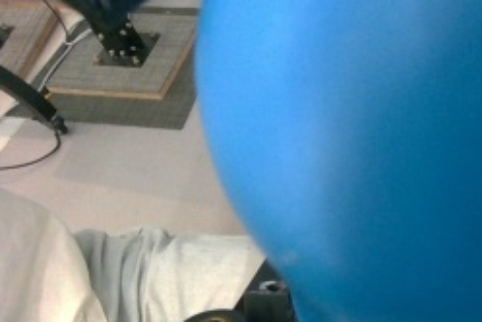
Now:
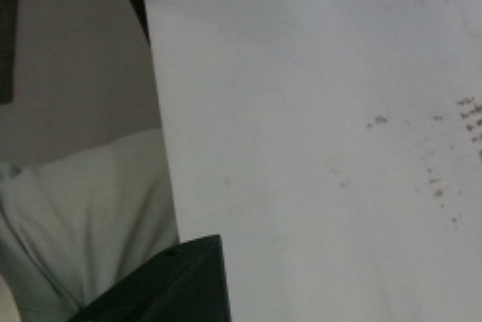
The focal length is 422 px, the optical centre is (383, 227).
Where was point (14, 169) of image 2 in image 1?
[164, 236]
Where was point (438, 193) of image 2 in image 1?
out of view
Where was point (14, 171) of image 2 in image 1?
[163, 240]
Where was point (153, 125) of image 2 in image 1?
hidden
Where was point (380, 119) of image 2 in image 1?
out of view
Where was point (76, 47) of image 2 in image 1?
hidden
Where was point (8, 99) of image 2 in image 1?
[181, 127]
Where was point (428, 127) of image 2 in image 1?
out of view
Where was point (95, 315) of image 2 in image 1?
on the gripper
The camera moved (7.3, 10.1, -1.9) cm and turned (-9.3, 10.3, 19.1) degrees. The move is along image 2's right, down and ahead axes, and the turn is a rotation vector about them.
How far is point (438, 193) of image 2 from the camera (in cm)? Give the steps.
Same point in image 1: out of view, so can't triangulate
Estimated depth ≈ 30.1 cm
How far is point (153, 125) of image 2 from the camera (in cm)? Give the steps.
Same point in image 1: hidden, so can't triangulate
Estimated depth ≈ 107.7 cm
